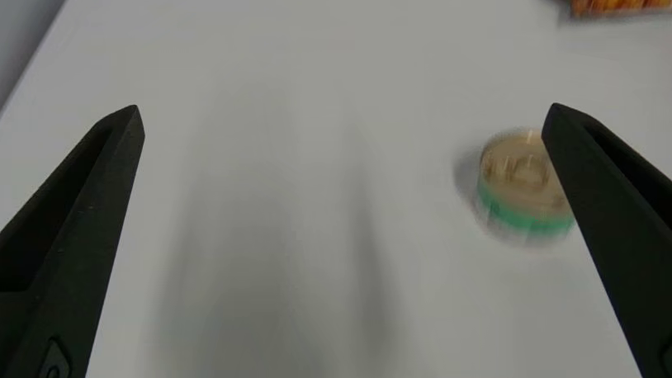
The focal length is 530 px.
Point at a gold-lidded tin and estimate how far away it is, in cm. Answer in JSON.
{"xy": [520, 189], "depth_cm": 30.5}
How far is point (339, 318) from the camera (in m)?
0.29
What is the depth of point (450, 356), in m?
0.27
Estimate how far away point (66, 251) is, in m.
0.08
